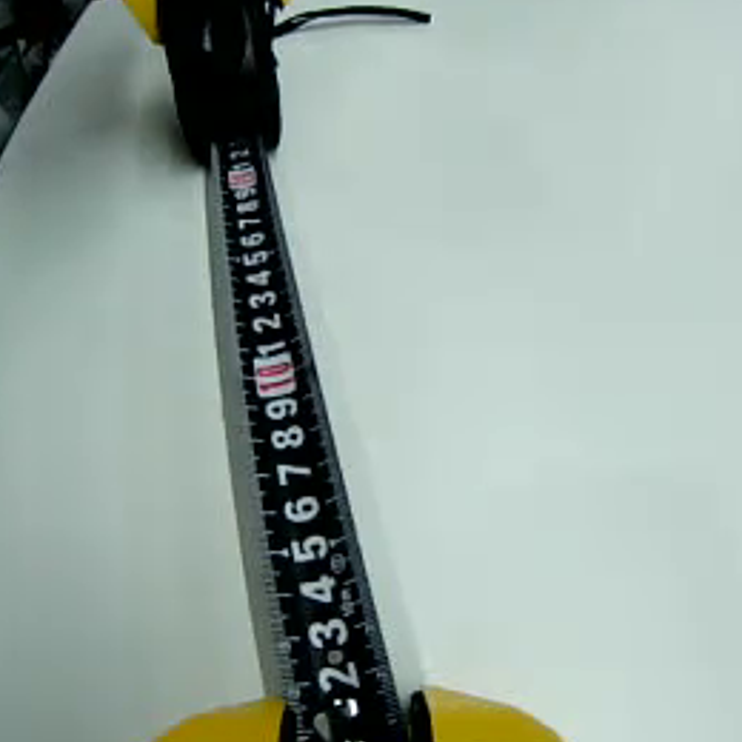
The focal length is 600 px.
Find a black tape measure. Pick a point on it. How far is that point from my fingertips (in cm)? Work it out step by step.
Where the fingertips would meet: pixel (378, 689), depth ≈ 12.5 cm
Black tape measure: pixel (303, 563), depth ≈ 13.3 cm
Ahead = object depth - fingertip depth = 13.3 - 12.5 = 0.8 cm
Right of the fingertips ≈ -1.7 cm
Down from the fingertips ≈ -2.8 cm
Straight-line distance = √(ahead² + right² + down²) = √(0.8² + (-1.7)² + (-2.8)²) = 3.4 cm
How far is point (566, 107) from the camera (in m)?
0.27
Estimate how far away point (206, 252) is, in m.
0.21
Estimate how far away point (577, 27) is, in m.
0.35
